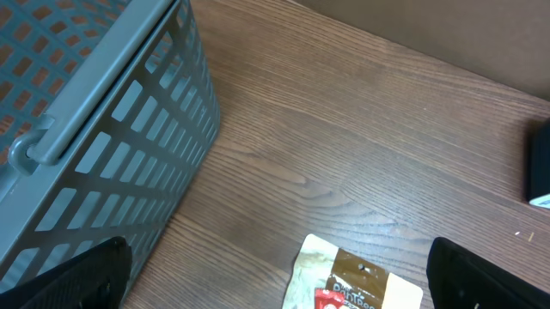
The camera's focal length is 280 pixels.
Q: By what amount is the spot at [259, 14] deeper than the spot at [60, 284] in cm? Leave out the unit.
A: 40.1
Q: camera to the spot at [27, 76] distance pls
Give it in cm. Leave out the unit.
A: 32.9
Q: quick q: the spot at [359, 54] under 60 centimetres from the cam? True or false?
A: true
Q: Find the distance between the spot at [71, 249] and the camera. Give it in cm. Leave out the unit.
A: 19.4
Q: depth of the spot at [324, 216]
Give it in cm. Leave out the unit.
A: 37.5
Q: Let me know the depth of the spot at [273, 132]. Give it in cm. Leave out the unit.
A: 40.9
